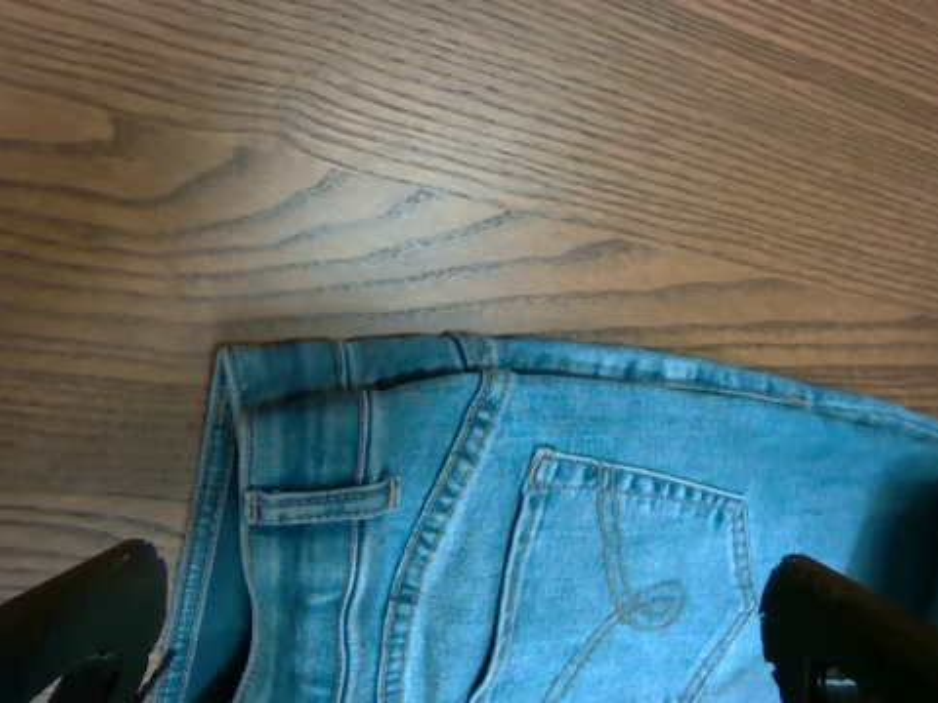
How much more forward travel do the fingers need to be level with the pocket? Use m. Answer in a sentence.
Ignoring sideways offset, the pocket is ahead of the fingertips along the gripper's pointing direction by 0.126 m.

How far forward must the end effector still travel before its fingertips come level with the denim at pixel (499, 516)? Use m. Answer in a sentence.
Along the gripper's pointing direction, the denim at pixel (499, 516) lies ahead of the fingertips by 0.111 m.

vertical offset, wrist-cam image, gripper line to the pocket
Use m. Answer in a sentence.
In the gripper frame, the vertical correction needed to align with the pocket is 0.141 m down.

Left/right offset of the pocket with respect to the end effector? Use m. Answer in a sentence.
The off-center distance of the pocket from the gripper centerline is 0.069 m right.

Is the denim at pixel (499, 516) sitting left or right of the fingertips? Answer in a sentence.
For alignment with the denim at pixel (499, 516), the direction of travel is right.

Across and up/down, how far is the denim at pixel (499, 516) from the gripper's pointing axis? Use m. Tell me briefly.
Go 0.011 m right and 0.083 m down.

